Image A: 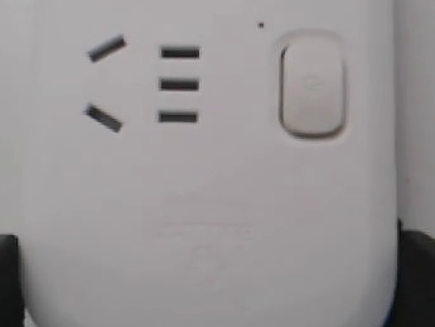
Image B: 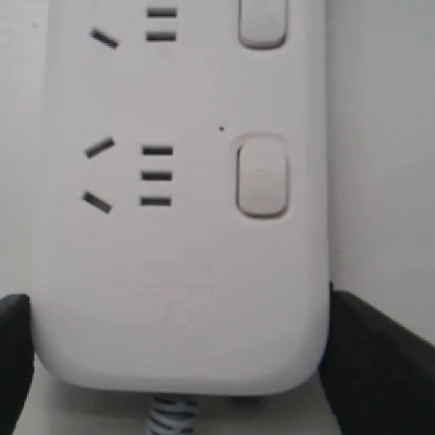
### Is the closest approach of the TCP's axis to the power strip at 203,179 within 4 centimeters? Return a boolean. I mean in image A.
True

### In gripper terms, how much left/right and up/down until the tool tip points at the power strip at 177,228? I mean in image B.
Left 0.1 centimeters, then up 3.0 centimeters

